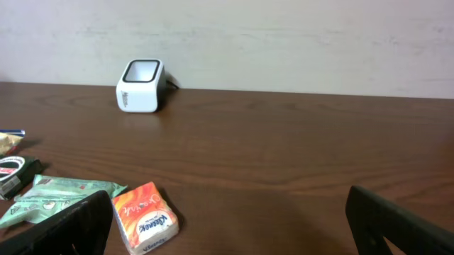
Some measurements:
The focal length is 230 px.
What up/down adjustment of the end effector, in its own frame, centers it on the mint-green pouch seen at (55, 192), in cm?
11.5 centimetres down
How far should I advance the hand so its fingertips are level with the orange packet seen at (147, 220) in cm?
about 10.4 centimetres
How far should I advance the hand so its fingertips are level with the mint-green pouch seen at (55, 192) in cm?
about 14.4 centimetres
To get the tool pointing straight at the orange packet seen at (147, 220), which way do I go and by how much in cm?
8.1 centimetres left; 11.7 centimetres down
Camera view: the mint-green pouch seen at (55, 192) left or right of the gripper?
left
